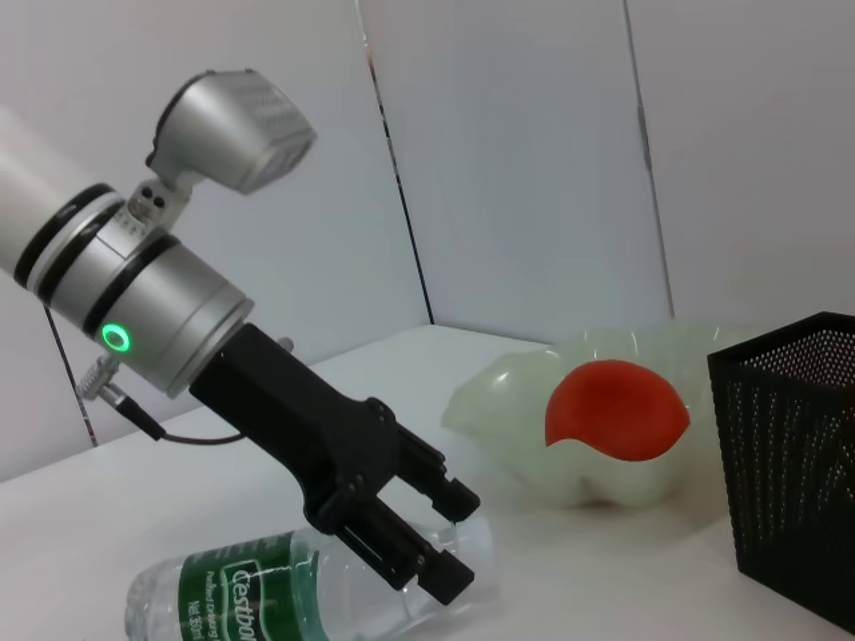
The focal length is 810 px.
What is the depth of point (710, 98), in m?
0.546
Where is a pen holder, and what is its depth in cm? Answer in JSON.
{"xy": [784, 383], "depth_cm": 32.0}
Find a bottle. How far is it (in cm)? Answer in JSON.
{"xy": [295, 586], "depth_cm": 37.7}
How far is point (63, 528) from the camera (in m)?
0.626
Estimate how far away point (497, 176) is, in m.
0.779
